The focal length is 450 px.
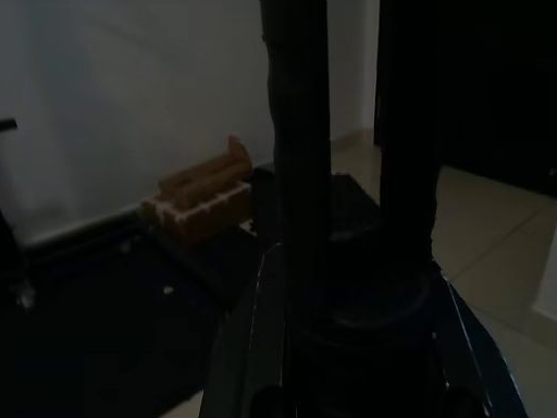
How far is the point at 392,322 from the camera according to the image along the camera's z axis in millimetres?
65

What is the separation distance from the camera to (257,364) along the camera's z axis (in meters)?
0.065

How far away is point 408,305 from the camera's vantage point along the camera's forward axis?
0.221ft

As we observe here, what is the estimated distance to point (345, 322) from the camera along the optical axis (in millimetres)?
66

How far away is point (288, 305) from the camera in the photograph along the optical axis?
2.78 inches

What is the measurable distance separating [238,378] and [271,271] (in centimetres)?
2.3

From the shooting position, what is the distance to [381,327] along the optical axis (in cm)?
6.5

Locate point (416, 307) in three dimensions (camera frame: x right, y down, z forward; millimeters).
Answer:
(21, 15, 67)

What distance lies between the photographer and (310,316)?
6.8 centimetres

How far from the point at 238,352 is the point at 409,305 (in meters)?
0.027

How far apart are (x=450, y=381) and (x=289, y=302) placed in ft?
0.084

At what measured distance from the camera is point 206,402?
0.208 feet

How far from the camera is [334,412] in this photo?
0.238 ft

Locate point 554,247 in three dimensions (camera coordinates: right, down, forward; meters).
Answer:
(0.672, 0.094, 1.047)

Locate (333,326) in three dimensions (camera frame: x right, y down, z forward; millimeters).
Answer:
(8, 17, 66)
